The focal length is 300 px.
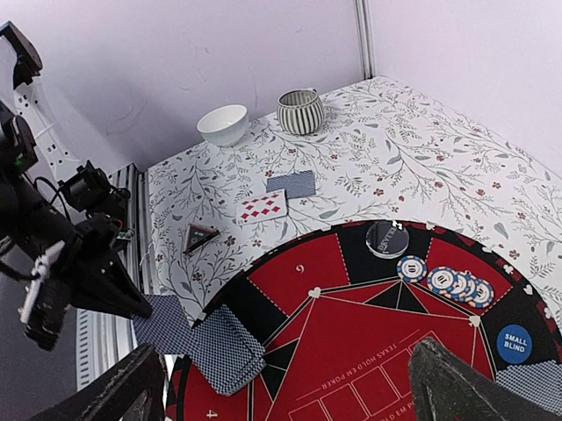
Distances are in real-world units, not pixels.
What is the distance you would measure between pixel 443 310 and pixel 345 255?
0.149 m

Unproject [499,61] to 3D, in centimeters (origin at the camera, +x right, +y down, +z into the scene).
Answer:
(41.1, -27.9, 41.7)

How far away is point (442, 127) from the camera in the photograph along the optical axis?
55.3 cm

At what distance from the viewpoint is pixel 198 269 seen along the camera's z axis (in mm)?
436

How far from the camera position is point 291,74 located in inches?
29.86

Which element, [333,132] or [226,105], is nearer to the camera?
[333,132]

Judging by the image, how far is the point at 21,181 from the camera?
21.8 centimetres

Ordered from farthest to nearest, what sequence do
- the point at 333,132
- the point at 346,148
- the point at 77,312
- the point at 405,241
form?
1. the point at 333,132
2. the point at 346,148
3. the point at 77,312
4. the point at 405,241

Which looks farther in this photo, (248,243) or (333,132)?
(333,132)

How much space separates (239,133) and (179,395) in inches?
20.25

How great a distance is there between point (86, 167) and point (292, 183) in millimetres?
375

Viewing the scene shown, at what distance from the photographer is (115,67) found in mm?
575

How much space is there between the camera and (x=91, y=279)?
0.720 feet

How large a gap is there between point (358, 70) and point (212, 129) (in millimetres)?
485

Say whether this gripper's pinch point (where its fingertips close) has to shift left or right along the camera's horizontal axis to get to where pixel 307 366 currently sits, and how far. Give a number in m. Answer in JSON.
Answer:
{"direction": "right", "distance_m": 0.027}

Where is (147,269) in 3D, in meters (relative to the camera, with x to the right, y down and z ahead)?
(-0.223, 0.101, 0.456)

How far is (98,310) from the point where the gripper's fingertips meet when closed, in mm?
226

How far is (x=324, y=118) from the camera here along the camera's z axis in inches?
26.15

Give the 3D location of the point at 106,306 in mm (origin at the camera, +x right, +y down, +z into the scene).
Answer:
(-162, 91, 234)

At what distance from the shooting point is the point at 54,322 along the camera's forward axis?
0.150 metres

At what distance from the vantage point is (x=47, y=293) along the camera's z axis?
16.2cm

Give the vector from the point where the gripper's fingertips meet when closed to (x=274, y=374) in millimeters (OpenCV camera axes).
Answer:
(-10, 134, 208)

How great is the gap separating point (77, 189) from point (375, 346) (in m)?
0.532

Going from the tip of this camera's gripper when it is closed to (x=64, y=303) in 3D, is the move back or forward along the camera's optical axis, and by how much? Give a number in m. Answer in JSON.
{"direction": "forward", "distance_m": 0.077}

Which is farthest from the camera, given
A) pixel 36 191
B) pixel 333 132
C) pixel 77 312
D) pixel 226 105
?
pixel 226 105

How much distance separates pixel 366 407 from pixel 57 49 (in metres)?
0.862

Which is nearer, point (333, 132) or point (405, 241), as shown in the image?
point (405, 241)
